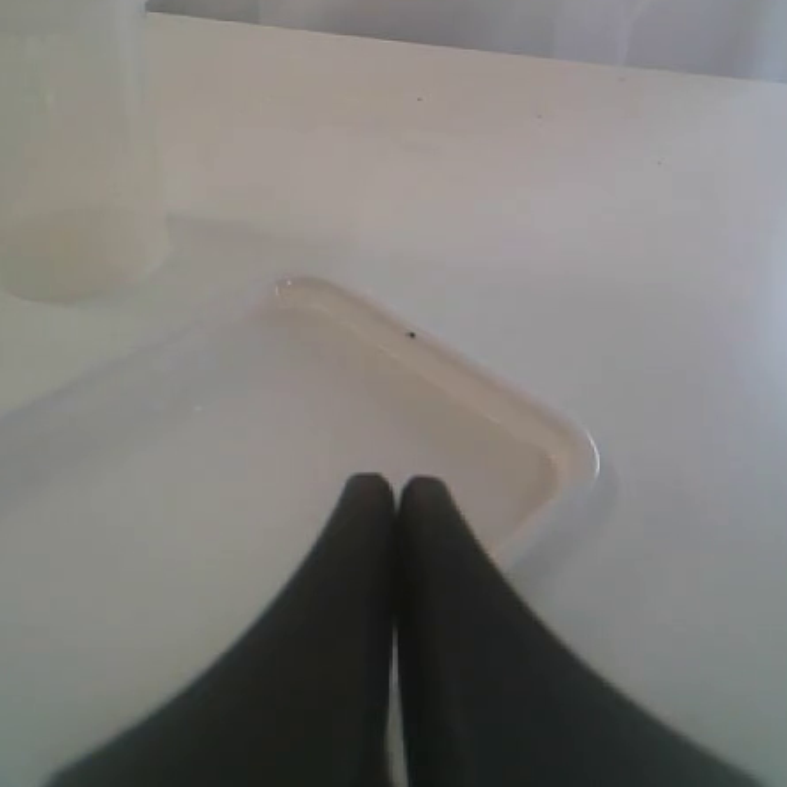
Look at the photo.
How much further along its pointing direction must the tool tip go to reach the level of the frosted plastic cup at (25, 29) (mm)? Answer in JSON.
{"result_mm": 217}
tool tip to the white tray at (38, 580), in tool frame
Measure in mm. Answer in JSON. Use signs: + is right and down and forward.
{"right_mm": -106, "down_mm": 90, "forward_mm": 124}
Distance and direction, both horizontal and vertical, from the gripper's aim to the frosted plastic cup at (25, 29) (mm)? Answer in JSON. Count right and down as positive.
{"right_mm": -122, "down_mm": -66}
